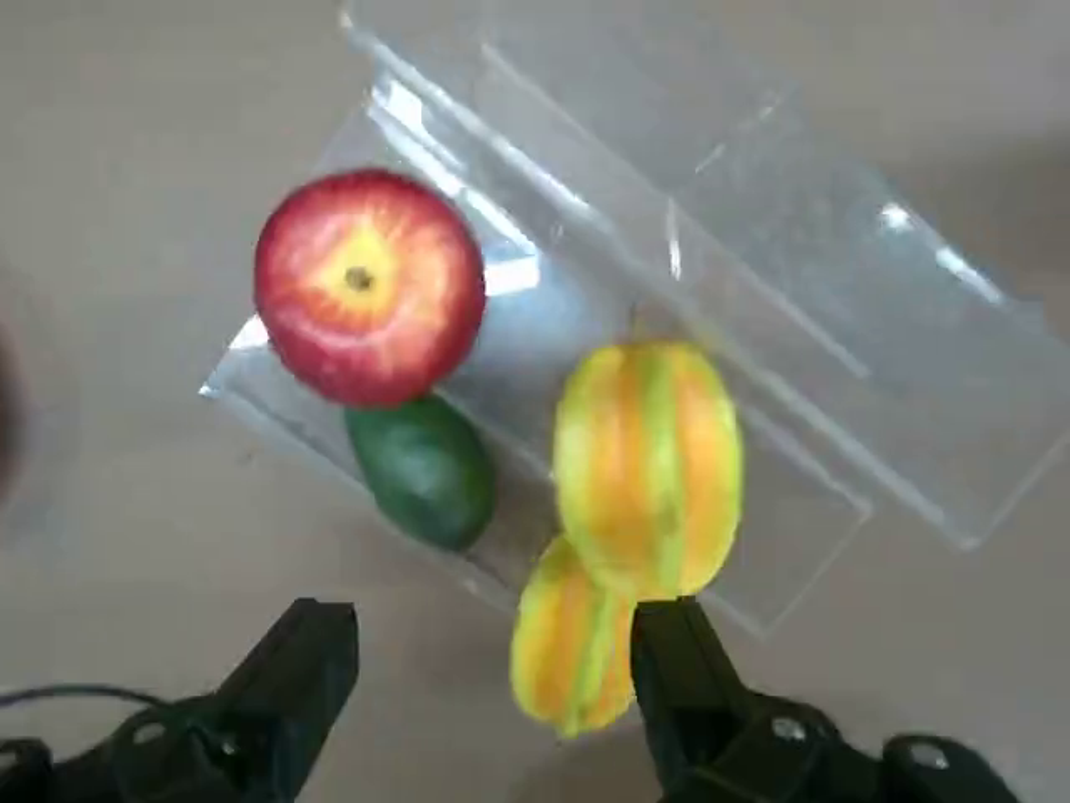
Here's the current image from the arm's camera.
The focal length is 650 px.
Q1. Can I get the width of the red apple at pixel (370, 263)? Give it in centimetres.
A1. roughly 7.2 centimetres

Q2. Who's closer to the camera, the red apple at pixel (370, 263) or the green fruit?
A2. the red apple

